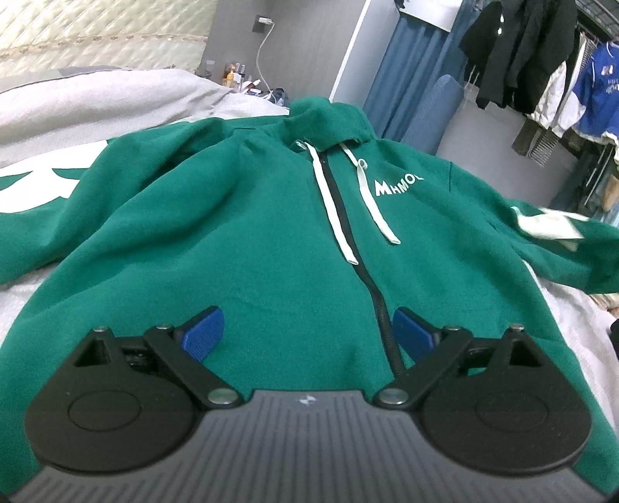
If I'm looking through this camera, how far away is the spot at pixel (468,126)? Use a full sentence. Answer: The spot at pixel (468,126) lies at roughly 177.4 cm from the camera.
How far is the spot at pixel (486,232) from where the picture was taken? Use a full sentence. Answer: Relative to the camera, the spot at pixel (486,232) sits at a depth of 29.8 cm.
Is the spot at pixel (504,112) farther from the camera than the spot at pixel (162,224)? Write 1 for yes and 0 for no. Answer: 1
which one is more distant the spot at pixel (252,196) or the spot at pixel (491,123)
Use a full sentence. Answer: From the camera's viewpoint, the farther of the spot at pixel (252,196) and the spot at pixel (491,123) is the spot at pixel (491,123).
